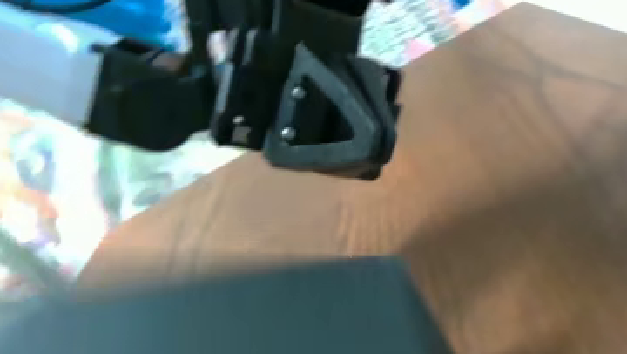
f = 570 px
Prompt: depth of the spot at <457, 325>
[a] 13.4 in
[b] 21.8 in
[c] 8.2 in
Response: [a] 13.4 in

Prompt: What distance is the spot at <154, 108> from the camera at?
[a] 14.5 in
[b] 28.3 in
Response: [a] 14.5 in

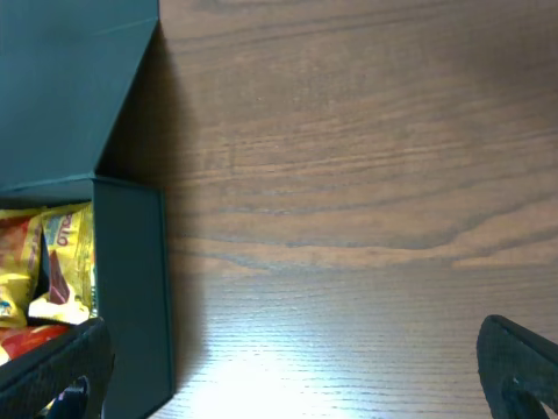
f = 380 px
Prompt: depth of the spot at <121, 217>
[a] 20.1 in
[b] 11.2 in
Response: [b] 11.2 in

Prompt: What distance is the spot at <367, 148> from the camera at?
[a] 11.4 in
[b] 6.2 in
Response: [a] 11.4 in

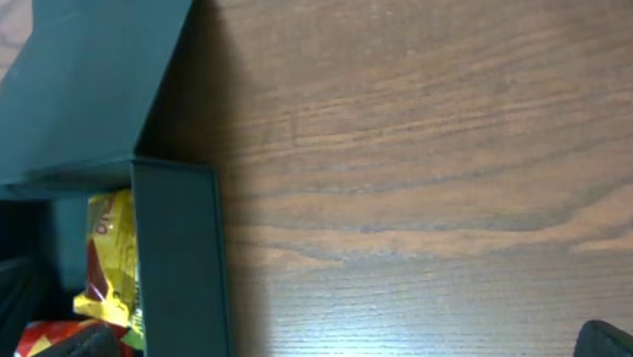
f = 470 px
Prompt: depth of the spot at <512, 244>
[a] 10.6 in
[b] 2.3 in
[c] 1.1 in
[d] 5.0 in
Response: [a] 10.6 in

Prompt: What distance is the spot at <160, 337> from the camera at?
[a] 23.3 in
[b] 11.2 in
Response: [b] 11.2 in

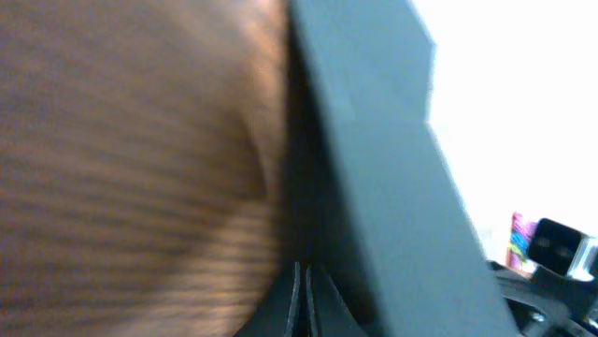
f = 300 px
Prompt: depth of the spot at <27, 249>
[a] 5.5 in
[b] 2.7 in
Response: [b] 2.7 in

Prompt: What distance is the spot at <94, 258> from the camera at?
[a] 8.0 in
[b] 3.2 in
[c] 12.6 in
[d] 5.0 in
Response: [b] 3.2 in

